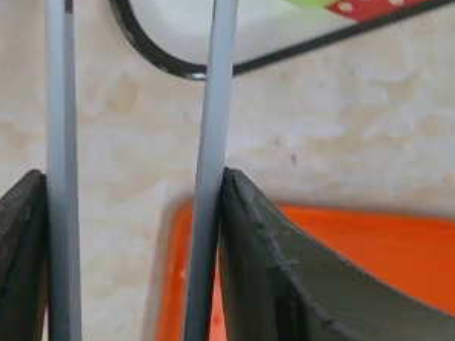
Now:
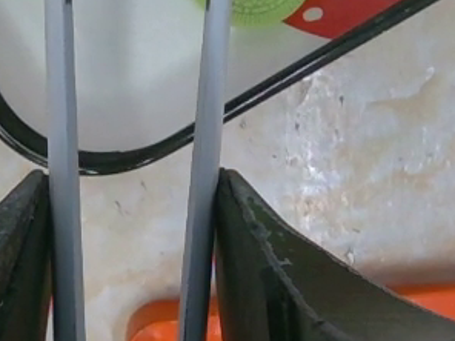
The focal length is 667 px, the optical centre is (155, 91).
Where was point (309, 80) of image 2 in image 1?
[333, 54]
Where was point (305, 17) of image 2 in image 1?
[340, 7]
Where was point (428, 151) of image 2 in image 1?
[404, 123]
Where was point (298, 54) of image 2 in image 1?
[332, 28]
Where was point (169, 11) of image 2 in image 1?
out of view
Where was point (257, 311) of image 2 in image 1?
on the gripper
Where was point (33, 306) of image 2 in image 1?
on the gripper
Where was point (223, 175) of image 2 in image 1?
on the gripper
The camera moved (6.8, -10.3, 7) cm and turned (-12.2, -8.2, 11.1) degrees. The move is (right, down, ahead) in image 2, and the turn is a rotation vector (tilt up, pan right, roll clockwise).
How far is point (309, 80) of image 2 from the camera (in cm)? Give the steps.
Same point in image 1: (333, 54)
Lens distortion: small
With the camera's turn undone = (333, 54) rotated by (12.2, 8.2, -11.1) degrees = (424, -145)
Shift in y = -145 - 80 = -225 px
Pixels from centre = -145 - 91 = -236 px
Depth = (focal length * move down - pixels from centre * move ahead) / shift = (667 * (-10.3) - (-236) * 7) / (-225) = (-6870.1 - (-1652)) / (-225) = -5218.1 / (-225) = 23.2 cm
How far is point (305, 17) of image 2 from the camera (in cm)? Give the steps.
Same point in image 1: (340, 7)
Lens distortion: small
With the camera's turn undone = (340, 7) rotated by (12.2, 8.2, -11.1) degrees = (425, -200)
Shift in y = -200 - 17 = -217 px
Pixels from centre = -200 - 91 = -291 px
Depth = (focal length * move down - pixels from centre * move ahead) / shift = (667 * (-10.3) - (-291) * 7) / (-217) = (-6870.1 - (-2037)) / (-217) = -4833.1 / (-217) = 22.3 cm
